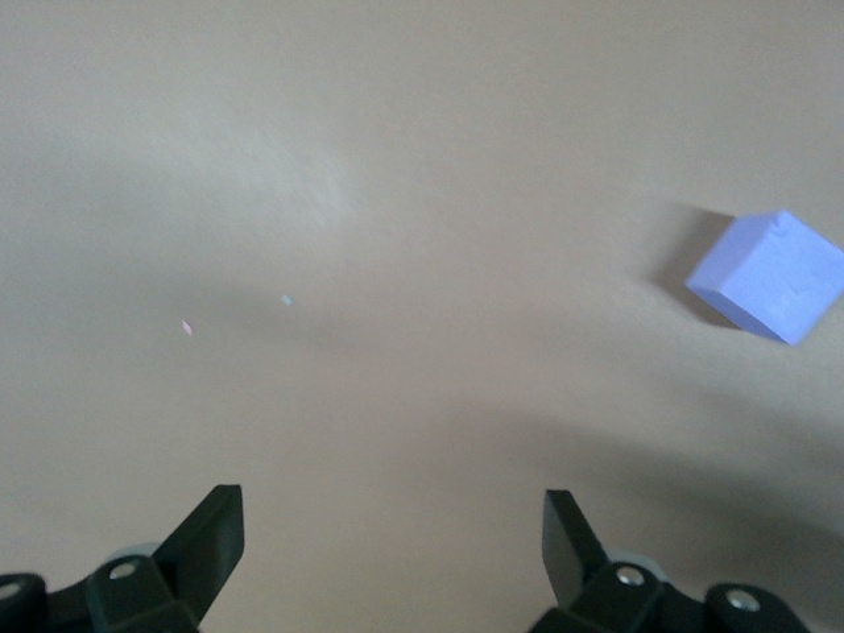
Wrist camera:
what in-plane offset gets the end effector aligned with the light blue block in the wrist cam view
A rough figure will do. Spell it out.
Twenty-two centimetres to the right / eight centimetres up
How far does the TCP still need to travel forward to reach the level of the light blue block? A rough figure will do. Spell it out.
Sixteen centimetres
